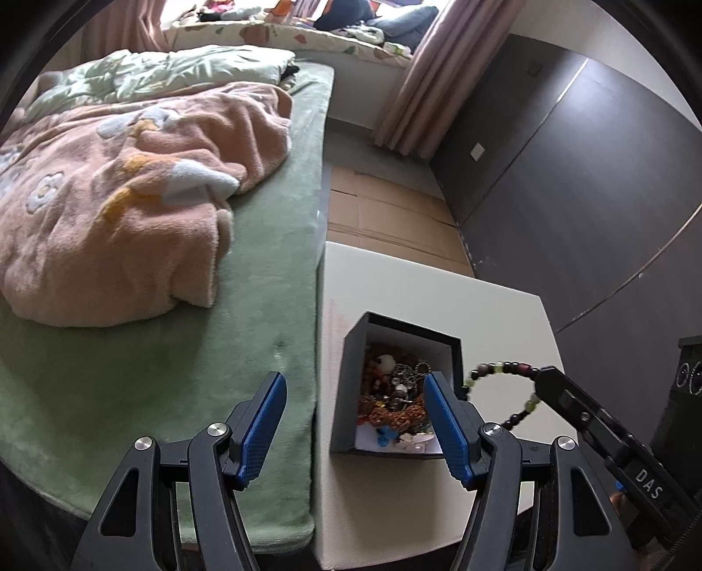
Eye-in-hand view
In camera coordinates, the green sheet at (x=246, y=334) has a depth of 9.7 in.
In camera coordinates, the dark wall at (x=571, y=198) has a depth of 26.4 in.
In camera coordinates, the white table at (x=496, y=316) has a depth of 15.4 in.
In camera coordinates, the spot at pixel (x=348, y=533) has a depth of 7.0 in.
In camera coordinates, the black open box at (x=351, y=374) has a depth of 8.7 in.
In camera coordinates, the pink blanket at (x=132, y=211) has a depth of 6.5 in.
